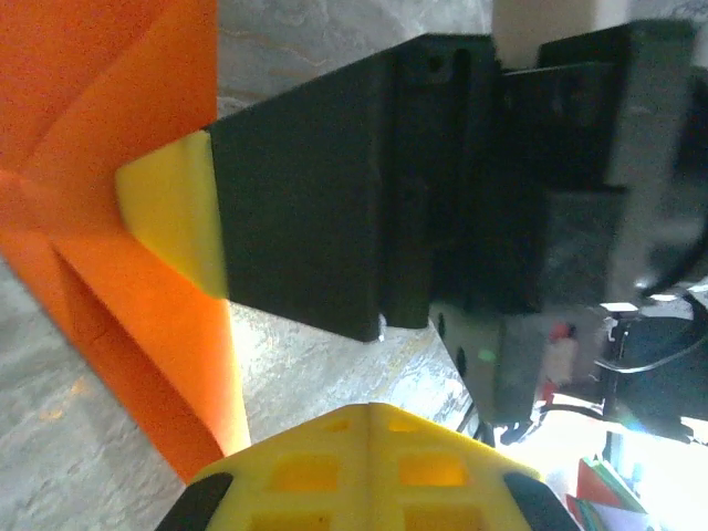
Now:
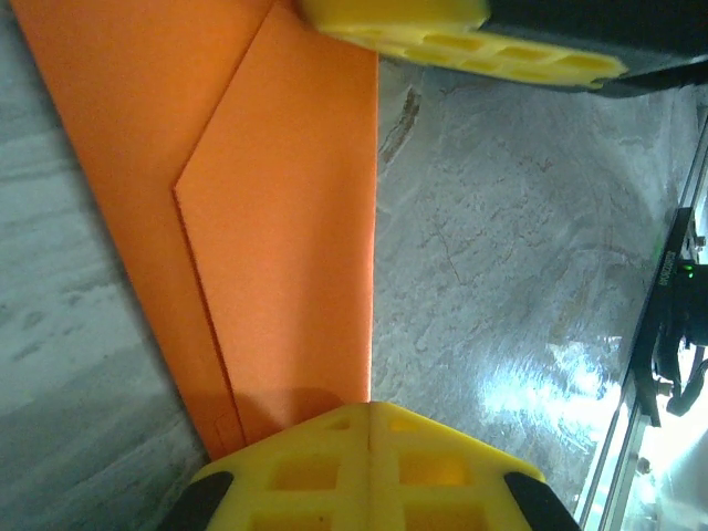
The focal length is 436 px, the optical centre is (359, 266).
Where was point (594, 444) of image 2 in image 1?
hidden
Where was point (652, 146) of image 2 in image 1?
hidden
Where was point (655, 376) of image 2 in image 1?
[495, 412]
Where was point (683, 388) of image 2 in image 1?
[519, 425]
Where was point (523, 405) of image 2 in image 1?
hidden
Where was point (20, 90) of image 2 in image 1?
out of view
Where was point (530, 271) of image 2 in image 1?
hidden
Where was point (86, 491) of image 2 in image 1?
out of view
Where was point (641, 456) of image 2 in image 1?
hidden
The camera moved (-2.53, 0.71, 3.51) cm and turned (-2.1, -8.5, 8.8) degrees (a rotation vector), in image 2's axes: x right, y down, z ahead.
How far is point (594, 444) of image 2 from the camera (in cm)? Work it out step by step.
Match in image 1: hidden, so can't triangulate
Depth ≈ 22.1 cm
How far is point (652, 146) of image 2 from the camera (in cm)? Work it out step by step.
Match in image 1: hidden, so can't triangulate
Depth ≈ 30.5 cm
